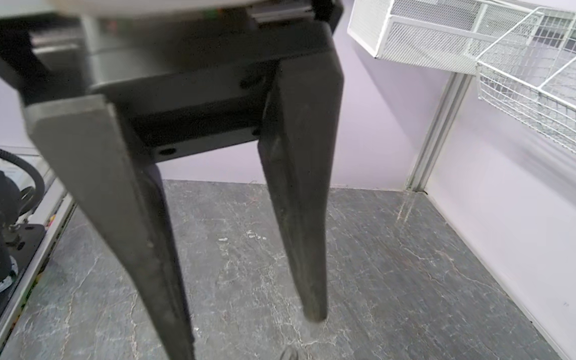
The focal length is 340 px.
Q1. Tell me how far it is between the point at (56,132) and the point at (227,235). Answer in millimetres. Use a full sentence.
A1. The straight-line distance between the point at (56,132) and the point at (227,235) is 491 mm.

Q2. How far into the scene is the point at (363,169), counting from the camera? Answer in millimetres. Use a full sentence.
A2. The point at (363,169) appears at a camera distance of 808 mm.

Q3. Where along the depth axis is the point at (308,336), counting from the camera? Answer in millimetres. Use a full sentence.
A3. From the lens, the point at (308,336) is about 428 mm away.

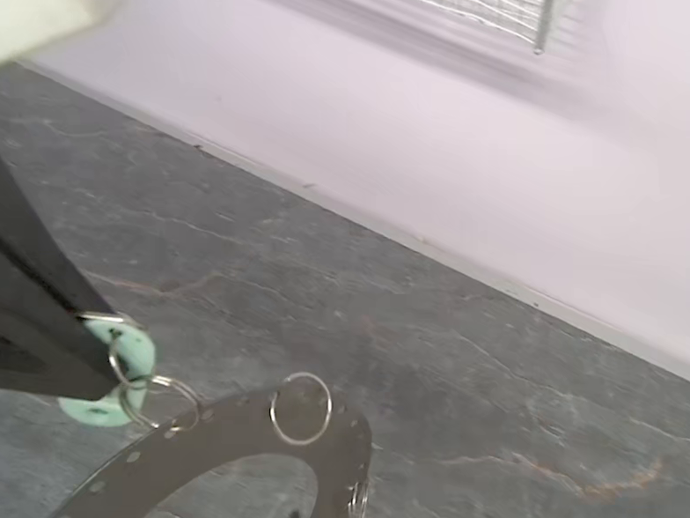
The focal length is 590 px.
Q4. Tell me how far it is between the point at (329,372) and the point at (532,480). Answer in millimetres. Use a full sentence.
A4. The straight-line distance between the point at (329,372) and the point at (532,480) is 172 mm.

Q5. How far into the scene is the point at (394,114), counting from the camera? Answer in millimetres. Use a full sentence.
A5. The point at (394,114) appears at a camera distance of 554 mm.

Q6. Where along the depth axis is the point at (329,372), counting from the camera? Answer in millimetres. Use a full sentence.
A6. From the lens, the point at (329,372) is about 478 mm away.

